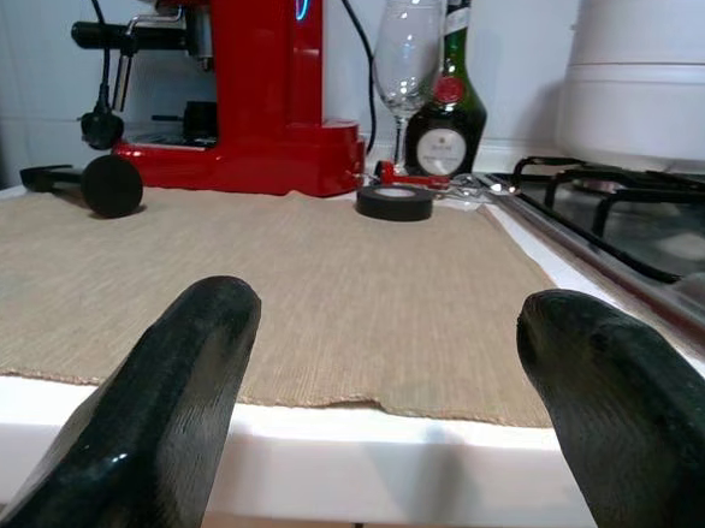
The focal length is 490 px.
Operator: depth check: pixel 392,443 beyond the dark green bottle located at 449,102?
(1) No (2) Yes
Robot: 1
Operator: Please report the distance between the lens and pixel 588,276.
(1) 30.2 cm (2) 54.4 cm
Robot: 1
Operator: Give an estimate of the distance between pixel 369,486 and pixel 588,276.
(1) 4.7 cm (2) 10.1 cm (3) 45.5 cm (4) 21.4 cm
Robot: 4
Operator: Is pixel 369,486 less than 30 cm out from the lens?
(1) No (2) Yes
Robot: 2
